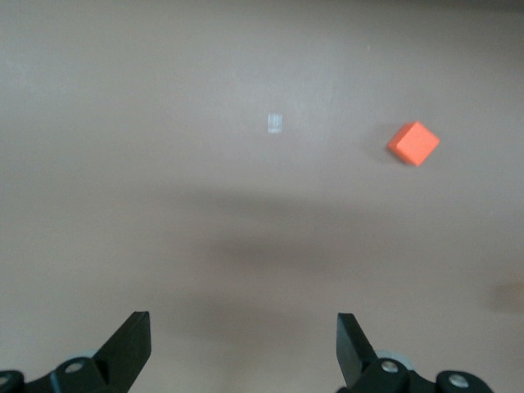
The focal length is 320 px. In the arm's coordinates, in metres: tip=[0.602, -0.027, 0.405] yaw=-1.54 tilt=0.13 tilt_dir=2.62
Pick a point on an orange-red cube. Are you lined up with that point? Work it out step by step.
Orange-red cube: pixel (413, 142)
Spot straight below the gripper: (274, 188)
Error right in the picture ≈ 0.218 m
Error up in the picture ≈ 0.077 m
Picture right, in the arm's axes = (cos(yaw), sin(yaw)) = (cos(-1.54), sin(-1.54)) = (0.031, -1.000)
Picture up, in the arm's axes = (-sin(yaw), cos(yaw)) = (1.000, 0.031)
Move = error right × picture right + error up × picture up = 0.218 × (0.031, -1.000) + 0.077 × (1.000, 0.031) = (0.084, -0.216) m
Goal = tip + move = (0.602, -0.027) + (0.084, -0.216) = (0.686, -0.243) m
Length of the move = √(0.084² + (-0.216)²) = 0.232 m
Lined up (within 0.02 m)? 0.232 ≥ 0.02, so no
